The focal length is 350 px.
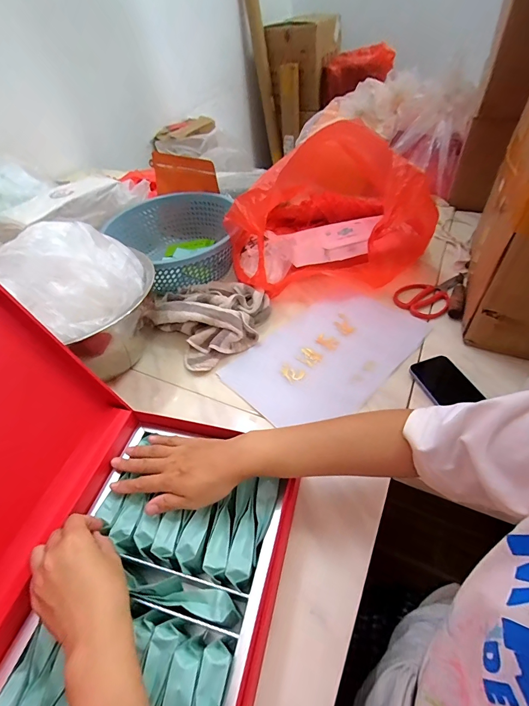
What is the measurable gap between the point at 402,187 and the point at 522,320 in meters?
0.298

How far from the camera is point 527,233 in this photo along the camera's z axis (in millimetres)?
455

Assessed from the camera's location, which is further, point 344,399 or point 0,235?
point 0,235

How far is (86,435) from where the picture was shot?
1.530ft

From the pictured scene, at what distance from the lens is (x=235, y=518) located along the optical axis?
1.288 ft

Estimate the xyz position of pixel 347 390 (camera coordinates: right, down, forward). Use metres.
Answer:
(0.135, 0.061, 0.569)

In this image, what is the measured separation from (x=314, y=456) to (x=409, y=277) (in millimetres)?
526

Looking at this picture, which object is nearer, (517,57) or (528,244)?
(528,244)

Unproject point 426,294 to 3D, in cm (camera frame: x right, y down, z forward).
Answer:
(32.7, -11.8, 70.2)

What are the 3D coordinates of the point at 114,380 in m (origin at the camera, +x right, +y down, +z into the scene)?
(-0.262, 0.048, 0.610)

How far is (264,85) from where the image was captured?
2.100 metres

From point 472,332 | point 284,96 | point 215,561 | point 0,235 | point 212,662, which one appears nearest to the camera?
point 212,662

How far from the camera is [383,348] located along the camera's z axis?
0.624 metres

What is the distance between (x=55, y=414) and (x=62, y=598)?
8.72 inches

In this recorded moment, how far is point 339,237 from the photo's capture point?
0.795 meters

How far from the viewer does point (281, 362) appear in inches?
24.12

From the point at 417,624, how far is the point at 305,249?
0.665 m

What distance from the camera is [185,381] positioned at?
60.3cm

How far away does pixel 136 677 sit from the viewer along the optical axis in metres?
0.258

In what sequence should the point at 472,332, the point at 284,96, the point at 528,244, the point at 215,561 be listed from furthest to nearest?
the point at 284,96 > the point at 472,332 > the point at 528,244 > the point at 215,561

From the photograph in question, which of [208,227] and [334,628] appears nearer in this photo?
[334,628]

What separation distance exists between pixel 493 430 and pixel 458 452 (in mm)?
36

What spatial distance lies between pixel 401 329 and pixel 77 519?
0.578 m
